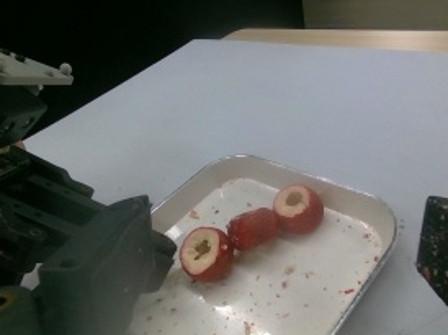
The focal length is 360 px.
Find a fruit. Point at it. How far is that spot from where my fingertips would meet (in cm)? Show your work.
Where the fingertips would meet: pixel (281, 213), depth ~ 11.2 cm
Fruit: pixel (298, 205), depth ~ 20.7 cm
Forward = object depth - fingertip depth = 20.7 - 11.2 = 9.5 cm
Right of the fingertips ~ 1.7 cm
Down from the fingertips ~ 0.1 cm
Total distance = sqrt(forward**2 + right**2 + down**2) = sqrt(9.5**2 + 1.7**2 + 0.1**2) = 9.7 cm
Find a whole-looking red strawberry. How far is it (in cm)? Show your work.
Pixel: (254, 226)
Edge pixels: (231, 238), (277, 217)
Size in pixels = sqrt((277 - 231)**2 + (238 - 217)**2) = 51 px
Real size ~ 2.9 cm
Depth = focal length * real size / size in pixels = 360 * 2.9 / 51 = 20.5 cm
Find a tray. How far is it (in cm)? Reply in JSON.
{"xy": [237, 332], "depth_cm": 17.9}
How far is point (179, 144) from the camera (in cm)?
34.8
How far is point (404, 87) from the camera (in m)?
0.316
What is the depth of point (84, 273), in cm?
6.2
